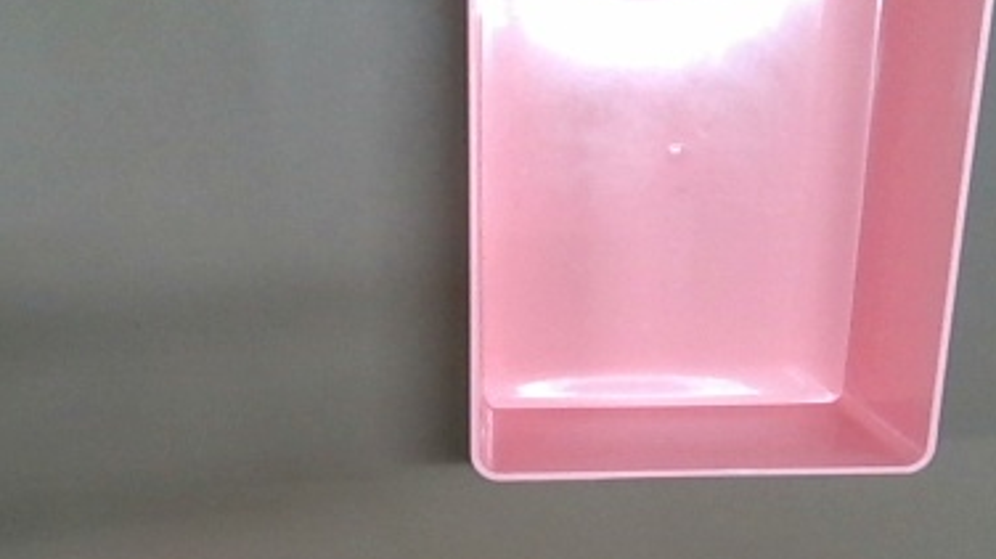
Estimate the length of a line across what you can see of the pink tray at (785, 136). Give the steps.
Real span: about 25.4 cm
Edges: (472, 136), (973, 136)
Span in pixels = 973 - 472 = 501 px
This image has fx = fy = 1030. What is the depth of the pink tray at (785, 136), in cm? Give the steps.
Depth = focal length * real span / span in pixels = 1030 * 25.4 / 501 = 52.2 cm
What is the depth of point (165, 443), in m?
0.636
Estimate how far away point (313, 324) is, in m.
0.612
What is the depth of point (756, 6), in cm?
55.5
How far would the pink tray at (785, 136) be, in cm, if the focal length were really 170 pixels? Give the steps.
Depth = focal length * real span / span in pixels = 170 * 25.4 / 501 = 8.6 cm
